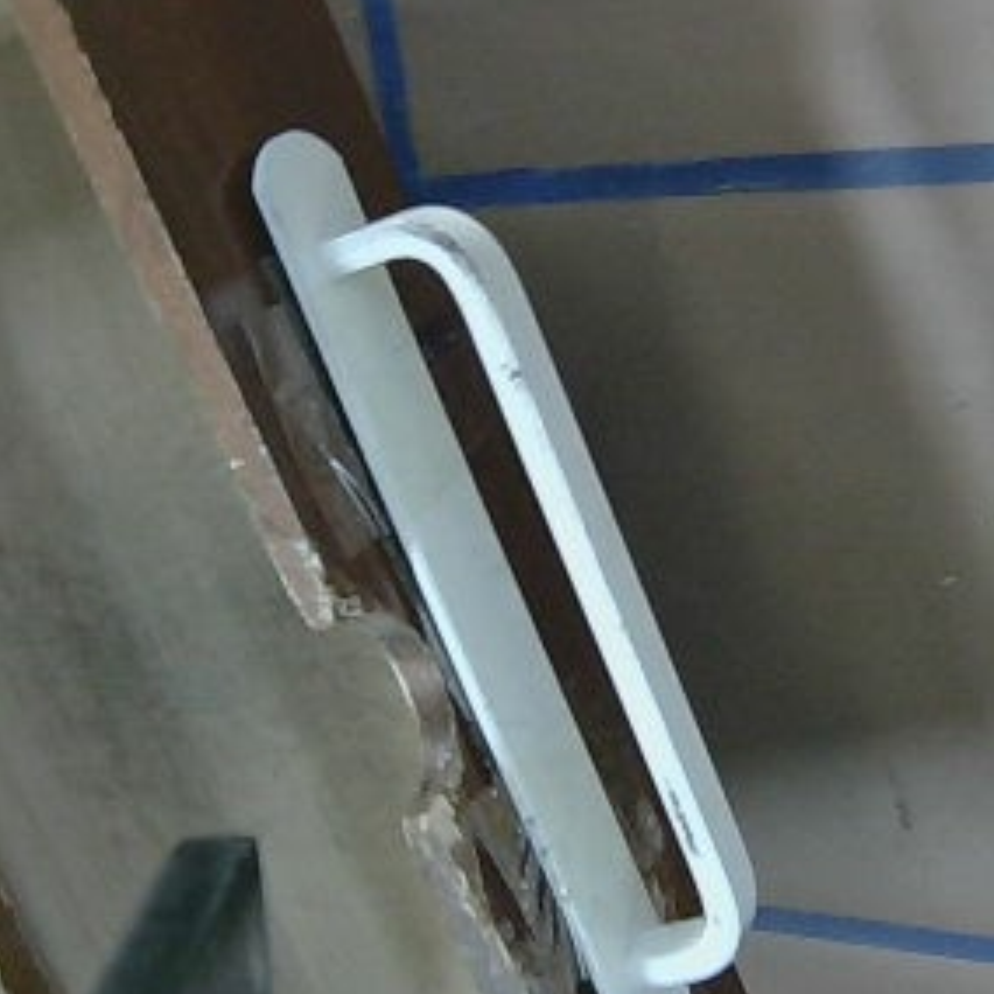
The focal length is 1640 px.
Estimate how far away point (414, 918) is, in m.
0.406
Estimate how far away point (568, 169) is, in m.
0.455
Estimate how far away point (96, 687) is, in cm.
41.8
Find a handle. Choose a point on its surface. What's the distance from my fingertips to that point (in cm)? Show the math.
Where the fingertips would meet: pixel (755, 858), depth ≈ 15.9 cm
Handle: pixel (645, 960), depth ≈ 33.4 cm
Ahead = object depth - fingertip depth = 33.4 - 15.9 = 17.5 cm
Right of the fingertips ≈ -1.0 cm
Down from the fingertips ≈ 6.3 cm
Distance = √(ahead² + right² + down²) = √(17.5² + (-1.0)² + 6.3²) = 18.6 cm
